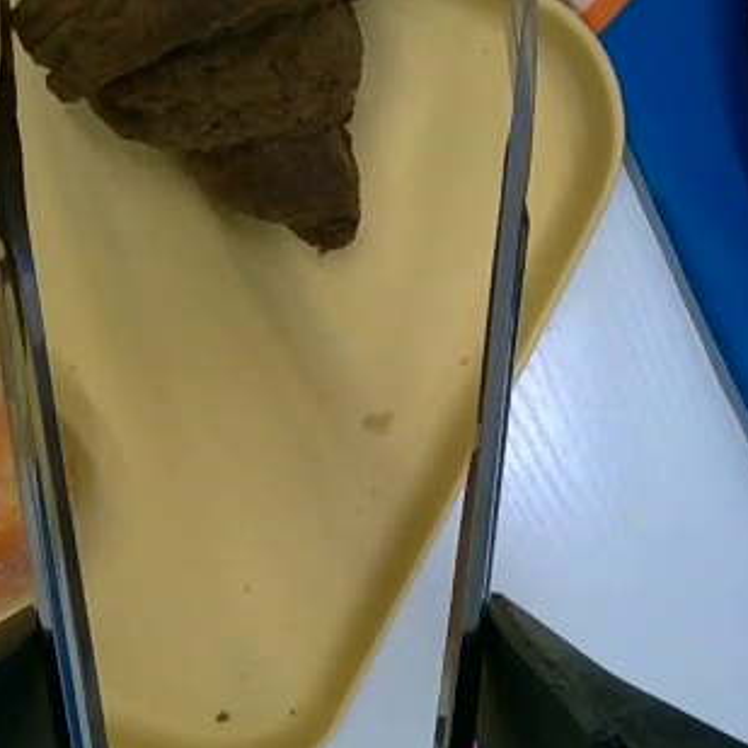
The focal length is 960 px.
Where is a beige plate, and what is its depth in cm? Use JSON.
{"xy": [267, 395], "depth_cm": 24.4}
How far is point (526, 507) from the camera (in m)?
0.259
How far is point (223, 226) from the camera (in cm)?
22.8
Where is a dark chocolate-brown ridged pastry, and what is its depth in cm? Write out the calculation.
Pixel: (197, 20)
Edge pixels: (49, 76), (359, 76)
Apparent size = 359 − 49 = 310 px
True size ≈ 6.0 cm
Distance = focal length × true size ÷ apparent size = 960 × 6.0 ÷ 310 = 18.6 cm
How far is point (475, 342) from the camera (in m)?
0.241
